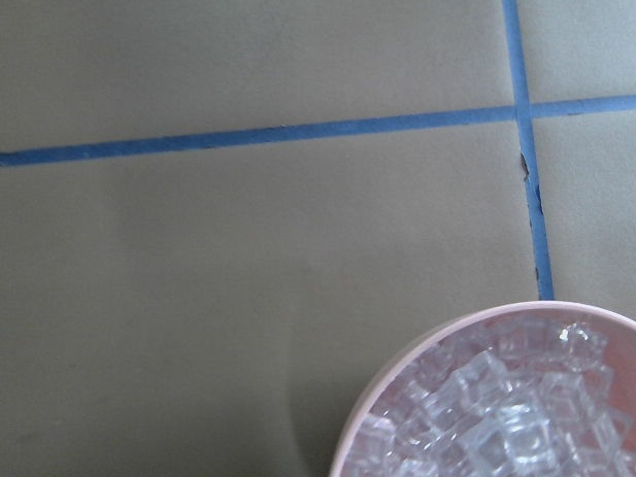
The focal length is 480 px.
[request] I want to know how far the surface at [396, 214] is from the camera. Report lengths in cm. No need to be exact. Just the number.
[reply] 32
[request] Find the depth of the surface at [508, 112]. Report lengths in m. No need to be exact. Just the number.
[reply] 0.33
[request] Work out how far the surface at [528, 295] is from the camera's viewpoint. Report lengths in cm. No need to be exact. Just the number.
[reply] 32
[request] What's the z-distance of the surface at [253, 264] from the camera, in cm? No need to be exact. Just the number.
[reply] 31
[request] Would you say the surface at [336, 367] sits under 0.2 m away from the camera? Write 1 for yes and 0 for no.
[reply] 0
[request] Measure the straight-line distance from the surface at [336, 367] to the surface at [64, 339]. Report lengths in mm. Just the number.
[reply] 171
